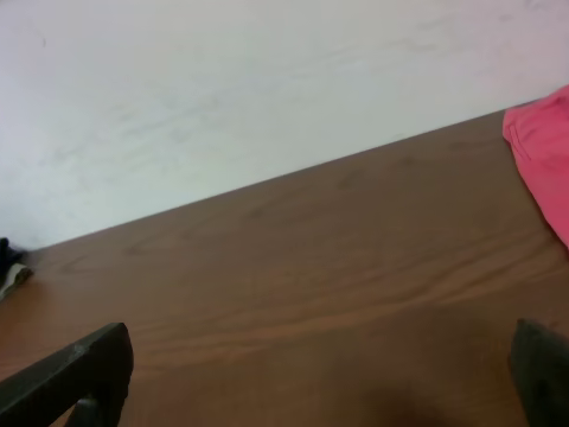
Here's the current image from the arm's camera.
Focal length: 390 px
Query: Which one is less deep in the scene, pixel (288, 75) or pixel (190, 179)? Reply in plain English.
Result: pixel (288, 75)
Query: Along the optical axis, what's the offset from pixel (389, 204) to pixel (264, 154)? A rough figure will do. Reply in plain English.
Result: Estimated 164 millimetres.
Query: Can you estimate how far pixel (62, 173) is from pixel (288, 75)? A rough figure will do. Reply in plain English.
Result: Roughly 399 millimetres.
Query: At what distance from the camera does pixel (299, 32) appear? A rough figure will do. Reply in plain English.
Result: It's about 514 millimetres away.
Query: whether pixel (155, 383) is farther from the viewer than pixel (62, 173)
Yes or no?
Result: no
